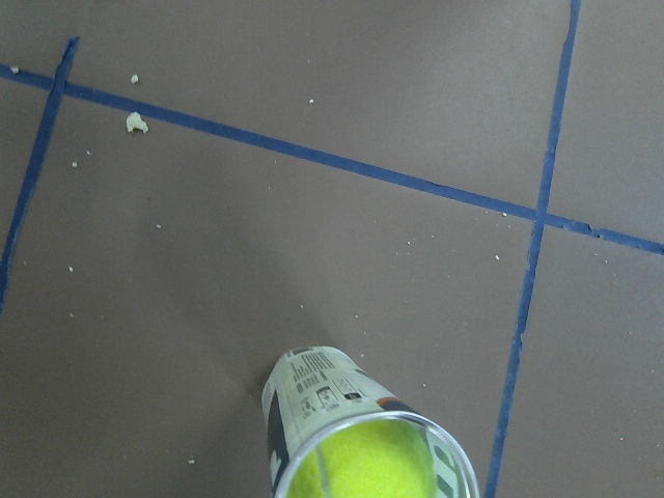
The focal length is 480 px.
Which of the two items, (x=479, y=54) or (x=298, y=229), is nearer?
(x=298, y=229)

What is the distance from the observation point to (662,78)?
17.89 inches

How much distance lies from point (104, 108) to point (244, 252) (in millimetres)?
156

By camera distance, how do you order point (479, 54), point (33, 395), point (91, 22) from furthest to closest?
1. point (479, 54)
2. point (91, 22)
3. point (33, 395)

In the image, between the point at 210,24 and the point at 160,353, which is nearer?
the point at 160,353

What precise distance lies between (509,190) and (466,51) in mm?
131

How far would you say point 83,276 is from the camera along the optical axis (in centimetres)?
36.8

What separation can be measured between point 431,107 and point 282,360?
0.819ft

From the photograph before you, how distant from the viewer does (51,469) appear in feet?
1.14

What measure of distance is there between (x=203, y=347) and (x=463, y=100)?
1.001ft

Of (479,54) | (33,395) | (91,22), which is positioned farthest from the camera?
(479,54)

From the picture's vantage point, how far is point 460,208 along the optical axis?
41.8cm

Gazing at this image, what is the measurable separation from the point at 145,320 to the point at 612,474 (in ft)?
1.38

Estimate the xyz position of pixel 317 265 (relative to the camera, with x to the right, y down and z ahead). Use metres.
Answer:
(-0.012, 0.012, 0.396)

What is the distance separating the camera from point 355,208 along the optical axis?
1.324 feet

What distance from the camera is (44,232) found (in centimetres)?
36.5

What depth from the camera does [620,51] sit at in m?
0.45

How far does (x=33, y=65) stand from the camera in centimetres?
36.9

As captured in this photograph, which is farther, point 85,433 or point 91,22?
point 91,22

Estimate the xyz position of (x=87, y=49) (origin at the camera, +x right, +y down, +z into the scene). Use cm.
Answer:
(-19.3, -16.0, 38.0)

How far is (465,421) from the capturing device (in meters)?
0.40

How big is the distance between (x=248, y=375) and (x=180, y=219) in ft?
0.44

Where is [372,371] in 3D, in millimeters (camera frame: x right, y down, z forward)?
(34, 100, 396)
